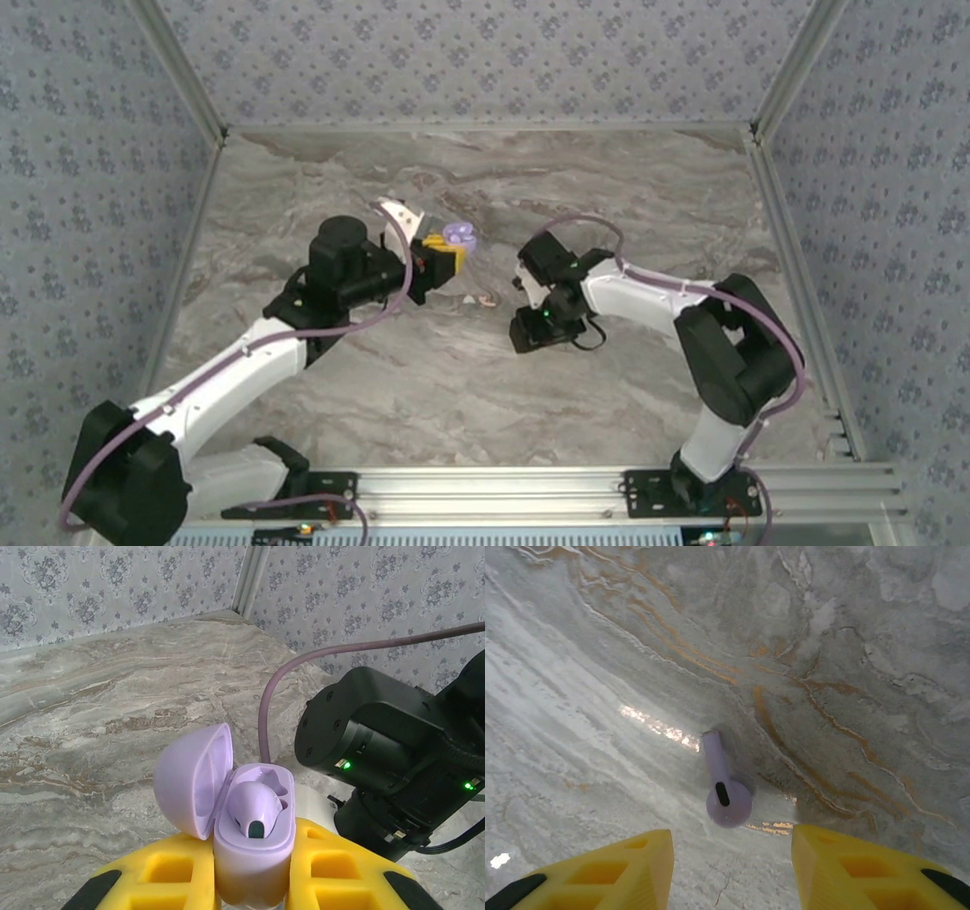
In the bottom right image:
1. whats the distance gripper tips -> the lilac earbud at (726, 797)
0.014 m
